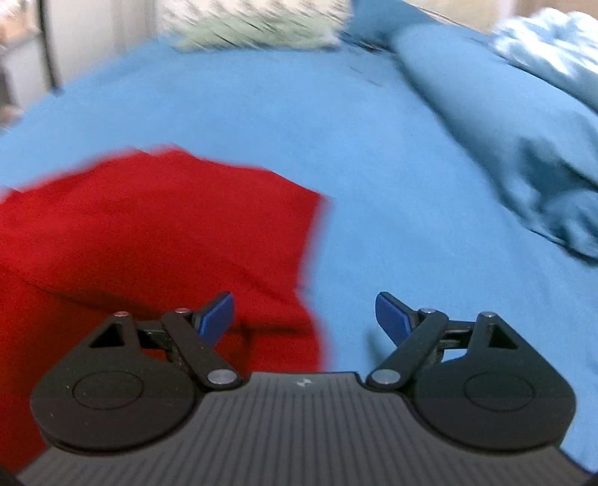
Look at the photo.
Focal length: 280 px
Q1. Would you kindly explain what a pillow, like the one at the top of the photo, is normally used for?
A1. A pillow is normally used to support the head while resting or sleeping.

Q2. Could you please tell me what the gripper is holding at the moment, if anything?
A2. Nothing; it appears empty.

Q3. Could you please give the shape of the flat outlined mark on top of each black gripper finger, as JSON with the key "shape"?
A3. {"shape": "round"}

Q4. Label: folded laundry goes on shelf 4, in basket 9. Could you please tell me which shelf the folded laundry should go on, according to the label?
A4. Shelf 4.

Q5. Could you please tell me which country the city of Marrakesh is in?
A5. Marrakesh is in Morocco.

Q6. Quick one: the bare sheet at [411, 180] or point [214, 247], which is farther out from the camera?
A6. bare sheet at [411, 180]

